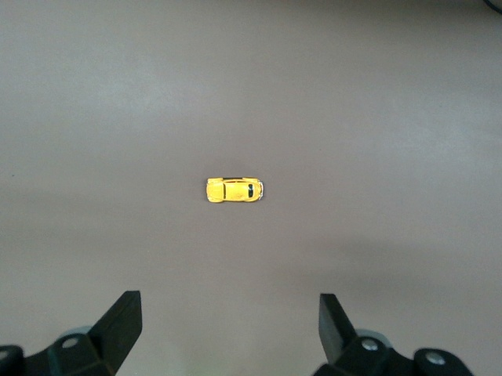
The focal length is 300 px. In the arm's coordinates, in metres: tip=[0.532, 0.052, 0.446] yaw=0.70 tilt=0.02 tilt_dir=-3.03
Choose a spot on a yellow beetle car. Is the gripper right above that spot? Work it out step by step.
Yellow beetle car: at (246, 189)
Going straight down, the gripper lands at: (249, 198)
Gap right in the picture ~ -0.005 m
Gap up in the picture ~ 0.017 m
Picture right, in the arm's axes = (cos(yaw), sin(yaw)) = (cos(0.70), sin(0.70)) = (0.765, 0.644)
Picture up, in the arm's axes = (-sin(yaw), cos(yaw)) = (-0.644, 0.765)
Move = gap right * picture right + gap up * picture up = -0.005 * (0.765, 0.644) + 0.017 * (-0.644, 0.765) = (-0.015, 0.010) m
New position = tip + move = (0.532, 0.052) + (-0.015, 0.010) = (0.517, 0.062) m
Distance to move = sqrt((-0.015)**2 + 0.010**2) = 0.018 m
Lined up (within 0.02 m)? 0.018 < 0.02, so yes
